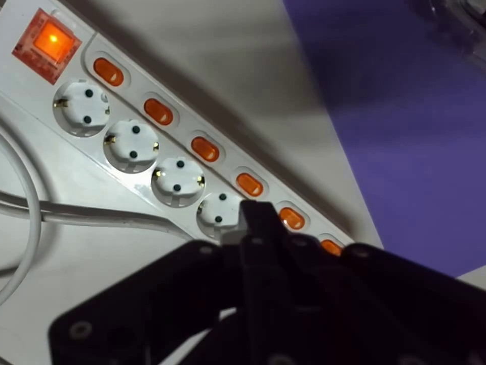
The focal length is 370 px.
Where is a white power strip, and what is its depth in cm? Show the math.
Pixel: (50, 64)
Edge pixels: (129, 188), (189, 108)
Size in pixels = sqrt((189 - 129)^2 + (188 - 108)^2) = 100 px
Real size: about 7.2 cm
Depth = focal length * real size / size in pixels = 370 * 7.2 / 100 = 26.6 cm
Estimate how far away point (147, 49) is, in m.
0.28
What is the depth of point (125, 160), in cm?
28.2
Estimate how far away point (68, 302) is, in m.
0.35
